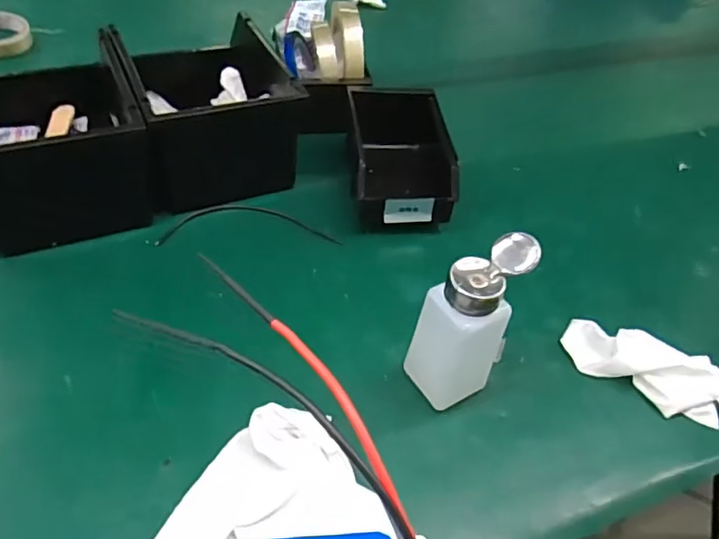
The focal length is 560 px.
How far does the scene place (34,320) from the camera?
48.4cm

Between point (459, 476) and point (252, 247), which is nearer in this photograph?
point (459, 476)

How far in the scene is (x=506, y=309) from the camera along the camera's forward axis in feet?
1.322

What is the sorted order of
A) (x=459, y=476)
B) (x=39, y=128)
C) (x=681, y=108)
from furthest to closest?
(x=681, y=108), (x=39, y=128), (x=459, y=476)

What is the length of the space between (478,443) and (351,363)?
0.123m

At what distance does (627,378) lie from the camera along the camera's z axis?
1.601ft

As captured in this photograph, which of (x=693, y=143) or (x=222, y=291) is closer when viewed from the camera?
(x=222, y=291)

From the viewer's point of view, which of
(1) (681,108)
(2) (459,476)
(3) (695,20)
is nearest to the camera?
(2) (459,476)

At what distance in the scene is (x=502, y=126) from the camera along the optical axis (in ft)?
2.587

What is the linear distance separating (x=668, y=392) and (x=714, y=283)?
185 mm

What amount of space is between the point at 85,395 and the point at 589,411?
405 millimetres

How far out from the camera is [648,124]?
793 millimetres

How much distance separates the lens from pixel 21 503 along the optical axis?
1.243ft

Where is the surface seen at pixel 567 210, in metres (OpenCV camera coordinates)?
(0.229, -0.065, 0.618)

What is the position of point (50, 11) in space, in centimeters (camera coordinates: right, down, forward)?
(-45.3, -37.8, 82.9)

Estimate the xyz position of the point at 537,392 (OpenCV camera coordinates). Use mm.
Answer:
(151, 105, 475)

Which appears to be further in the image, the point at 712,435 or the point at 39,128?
the point at 39,128

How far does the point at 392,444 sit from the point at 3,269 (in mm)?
382

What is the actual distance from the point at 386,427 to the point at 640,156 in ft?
1.667

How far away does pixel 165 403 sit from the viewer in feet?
1.435

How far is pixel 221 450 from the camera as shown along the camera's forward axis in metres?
0.417

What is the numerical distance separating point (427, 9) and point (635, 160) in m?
0.677

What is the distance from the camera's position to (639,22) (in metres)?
1.248
